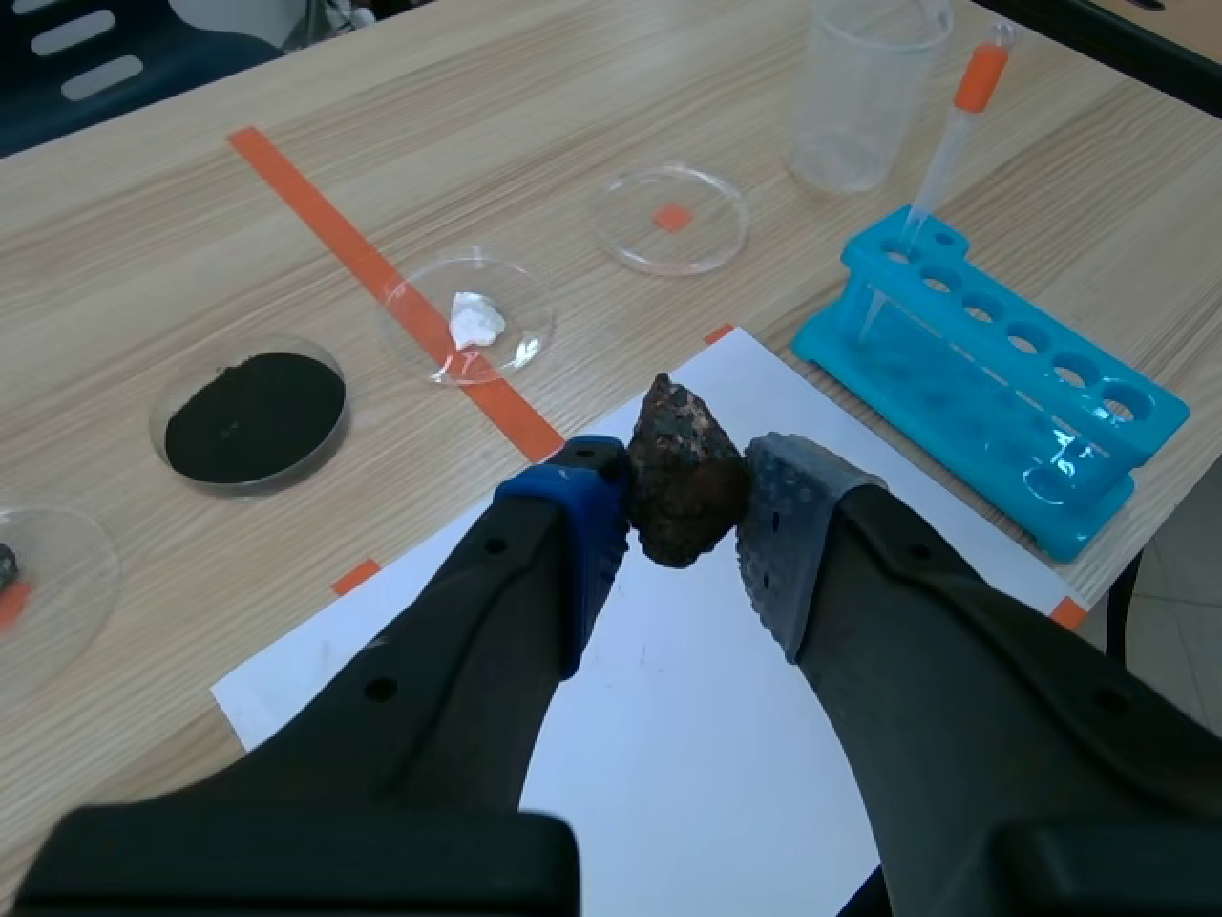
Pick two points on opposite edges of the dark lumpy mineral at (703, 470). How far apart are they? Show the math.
Physical size ≈ 2.1 cm
Edges: (632, 470), (745, 470)
Size in the image = 745 − 632 = 113 px
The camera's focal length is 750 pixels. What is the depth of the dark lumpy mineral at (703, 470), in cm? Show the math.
Distance = focal length × physical size / size in the image = 750 × 2.1 / 113 = 13.9 cm
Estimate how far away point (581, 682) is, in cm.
29.3
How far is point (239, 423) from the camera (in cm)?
35.2
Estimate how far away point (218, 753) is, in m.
0.28
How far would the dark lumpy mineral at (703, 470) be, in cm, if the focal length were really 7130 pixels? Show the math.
Distance = focal length × physical size / size in the image = 7130 × 2.1 / 113 = 132.5 cm
